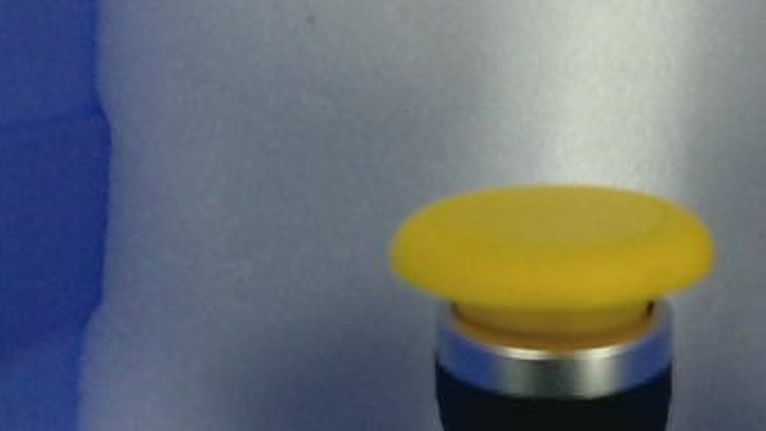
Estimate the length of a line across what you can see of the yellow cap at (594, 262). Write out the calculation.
True size ≈ 4.5 cm
Opposite edges: (391, 262), (711, 262)
Apparent size = 711 − 391 = 320 px
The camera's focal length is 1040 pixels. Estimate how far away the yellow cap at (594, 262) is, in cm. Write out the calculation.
Distance = focal length × true size ÷ apparent size = 1040 × 4.5 ÷ 320 = 14.6 cm
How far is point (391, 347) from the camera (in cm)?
19.2
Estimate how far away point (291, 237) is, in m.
0.190
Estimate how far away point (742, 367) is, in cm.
18.9
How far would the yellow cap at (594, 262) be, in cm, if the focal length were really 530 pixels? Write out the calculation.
Distance = focal length × true size ÷ apparent size = 530 × 4.5 ÷ 320 = 7.5 cm
